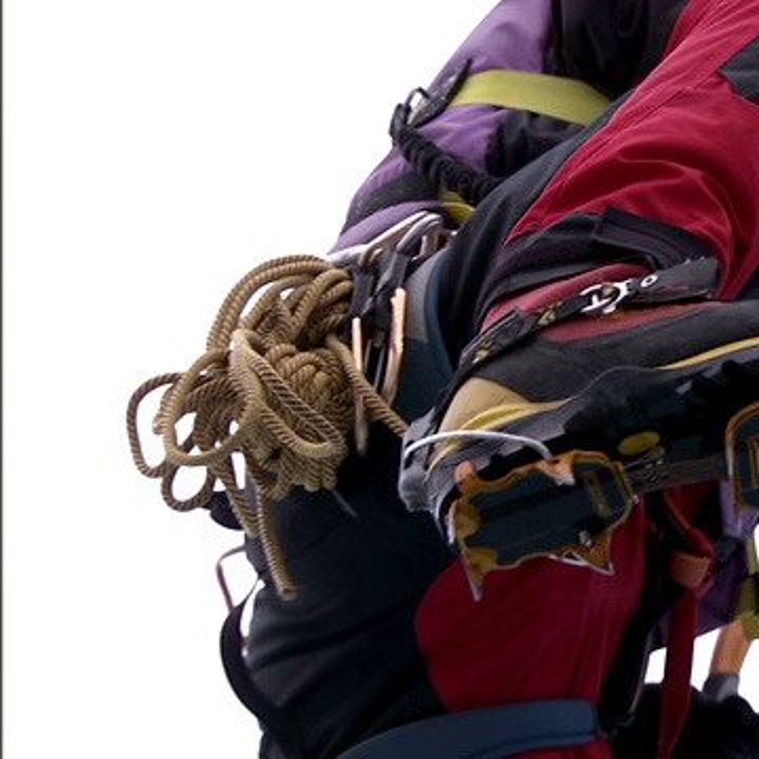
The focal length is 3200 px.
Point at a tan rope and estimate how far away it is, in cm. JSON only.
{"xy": [262, 399], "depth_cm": 205.2}
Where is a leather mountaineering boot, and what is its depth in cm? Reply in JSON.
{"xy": [665, 414], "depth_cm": 182.0}
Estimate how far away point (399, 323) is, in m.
2.128
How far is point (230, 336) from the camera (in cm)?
211.8
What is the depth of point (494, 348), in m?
1.903
